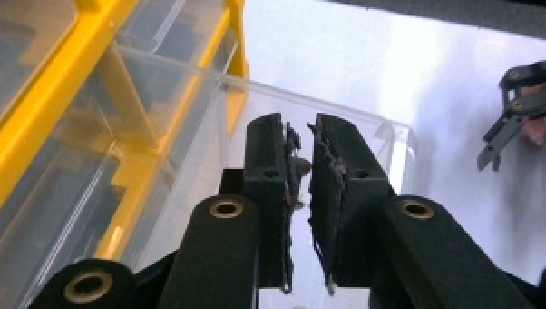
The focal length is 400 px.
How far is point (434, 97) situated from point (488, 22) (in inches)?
39.23

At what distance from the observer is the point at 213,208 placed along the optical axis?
7.5 cm

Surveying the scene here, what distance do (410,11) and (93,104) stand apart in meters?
1.214

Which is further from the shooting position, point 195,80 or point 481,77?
point 481,77

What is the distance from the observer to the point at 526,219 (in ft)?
1.101

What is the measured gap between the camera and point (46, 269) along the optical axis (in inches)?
6.48

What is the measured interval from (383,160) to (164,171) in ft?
0.431

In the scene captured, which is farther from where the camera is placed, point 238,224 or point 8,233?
point 8,233

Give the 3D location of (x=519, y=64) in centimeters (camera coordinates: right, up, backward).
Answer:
(26.1, 9.5, -41.8)

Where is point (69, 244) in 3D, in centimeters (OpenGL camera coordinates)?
(-9.3, -4.1, -17.8)

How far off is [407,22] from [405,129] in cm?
34.2

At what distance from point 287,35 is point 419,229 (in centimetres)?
39.1

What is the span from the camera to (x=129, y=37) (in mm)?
156

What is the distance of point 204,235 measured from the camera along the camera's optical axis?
0.067 metres

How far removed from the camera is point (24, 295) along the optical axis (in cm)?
15.5

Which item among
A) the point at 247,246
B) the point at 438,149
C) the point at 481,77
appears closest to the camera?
the point at 247,246

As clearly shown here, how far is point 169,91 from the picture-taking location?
17.0 cm

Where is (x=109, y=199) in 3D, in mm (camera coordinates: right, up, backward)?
(-85, -23, -204)

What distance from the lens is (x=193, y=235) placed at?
6.7cm

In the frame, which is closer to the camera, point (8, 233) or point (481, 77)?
point (8, 233)

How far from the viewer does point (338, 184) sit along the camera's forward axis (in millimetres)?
81

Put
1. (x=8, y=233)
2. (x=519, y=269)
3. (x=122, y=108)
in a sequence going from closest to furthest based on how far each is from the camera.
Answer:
(x=8, y=233), (x=122, y=108), (x=519, y=269)

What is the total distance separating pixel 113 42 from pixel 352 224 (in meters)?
0.122
